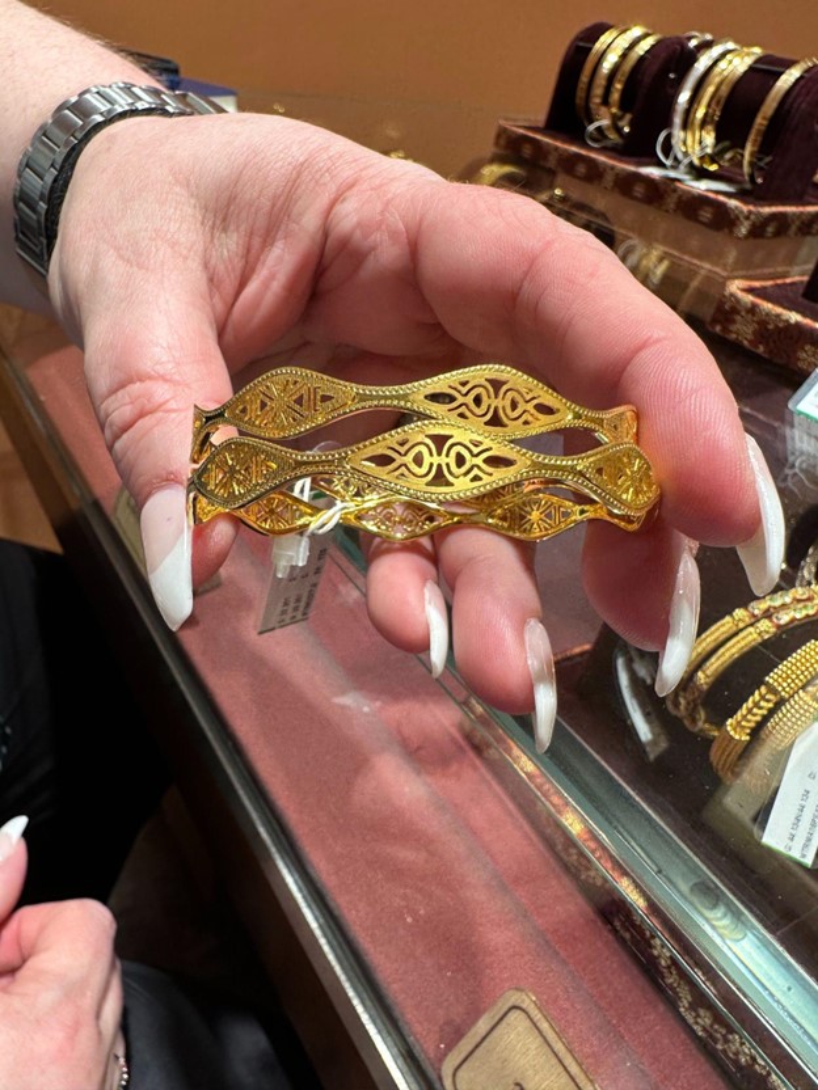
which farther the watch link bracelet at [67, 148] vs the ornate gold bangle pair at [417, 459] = watch link bracelet
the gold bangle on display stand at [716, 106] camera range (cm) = 43
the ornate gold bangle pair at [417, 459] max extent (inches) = 3
